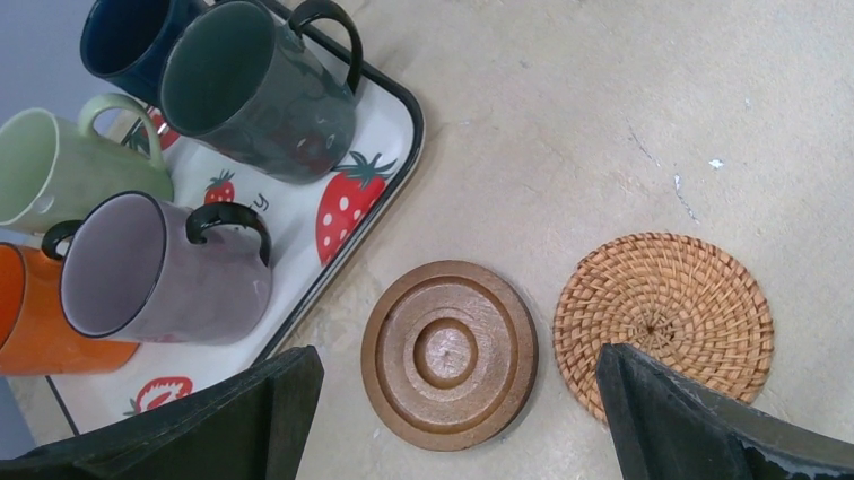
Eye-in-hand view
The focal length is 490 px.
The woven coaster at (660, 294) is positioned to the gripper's right.
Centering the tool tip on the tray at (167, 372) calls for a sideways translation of 23.2 cm left.
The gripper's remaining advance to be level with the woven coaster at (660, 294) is 8.1 cm.
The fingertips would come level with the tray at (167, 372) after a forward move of 11.0 cm.
